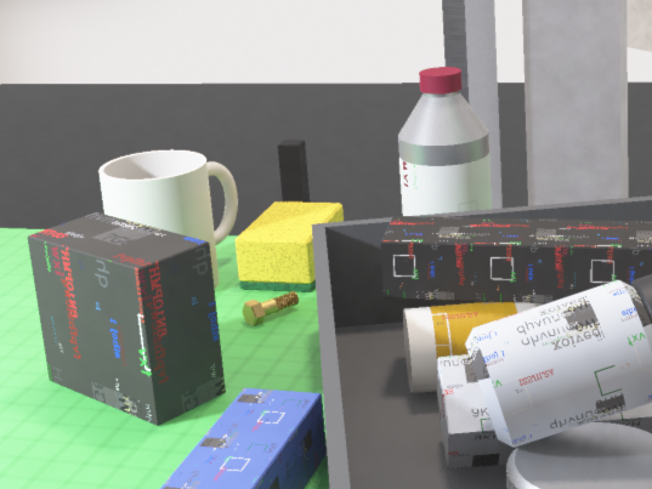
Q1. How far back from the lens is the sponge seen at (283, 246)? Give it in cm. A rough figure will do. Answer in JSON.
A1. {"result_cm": 98}

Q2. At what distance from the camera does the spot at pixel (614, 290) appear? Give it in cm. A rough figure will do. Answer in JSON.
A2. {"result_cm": 65}

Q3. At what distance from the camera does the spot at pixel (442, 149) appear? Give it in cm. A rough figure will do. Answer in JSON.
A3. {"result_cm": 94}

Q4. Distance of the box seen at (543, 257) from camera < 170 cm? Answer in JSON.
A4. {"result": true}

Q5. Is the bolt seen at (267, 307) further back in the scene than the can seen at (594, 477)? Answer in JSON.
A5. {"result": true}

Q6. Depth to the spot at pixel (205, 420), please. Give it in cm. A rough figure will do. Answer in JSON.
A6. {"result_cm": 80}

